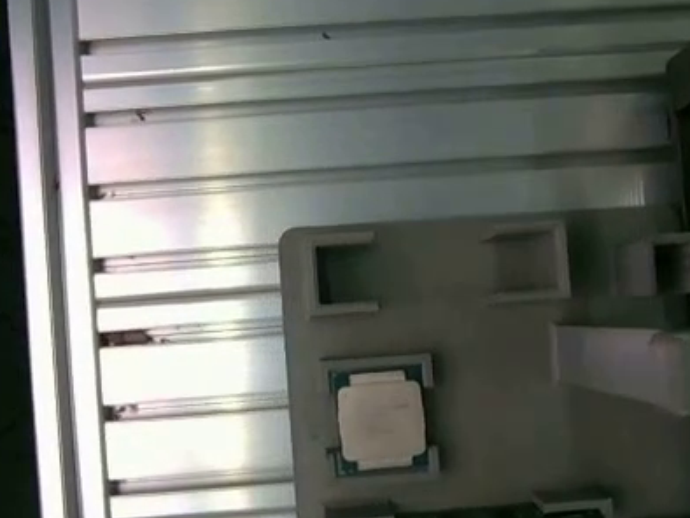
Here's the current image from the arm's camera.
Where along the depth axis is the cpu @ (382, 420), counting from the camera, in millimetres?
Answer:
approximately 349 mm
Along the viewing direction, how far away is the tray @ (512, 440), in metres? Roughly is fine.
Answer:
approximately 0.37 m
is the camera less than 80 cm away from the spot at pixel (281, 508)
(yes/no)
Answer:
yes
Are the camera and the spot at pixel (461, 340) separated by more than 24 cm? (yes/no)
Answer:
yes
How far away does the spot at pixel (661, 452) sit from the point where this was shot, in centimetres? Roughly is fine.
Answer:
approximately 37 cm
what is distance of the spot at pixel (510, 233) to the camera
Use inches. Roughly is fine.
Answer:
approximately 13 in
